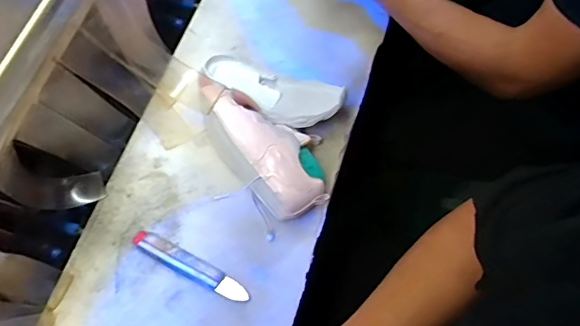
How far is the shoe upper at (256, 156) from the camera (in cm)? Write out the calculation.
Opposite edges: (200, 75), (320, 204)
True span ~ 23.1 cm
Span in the image = sqrt((320 - 200)**2 + (204 - 75)**2) = 176 px
Focal length ~ 480 px
Depth = focal length * true span / span in the image = 480 * 23.1 / 176 = 63.0 cm
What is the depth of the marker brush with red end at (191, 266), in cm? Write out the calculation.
Opposite edges: (136, 235), (249, 299)
True span ~ 16.4 cm
Span in the image = sqrt((249 - 136)**2 + (299 - 235)**2) = 130 px
Depth = focal length * true span / span in the image = 480 * 16.4 / 130 = 60.6 cm
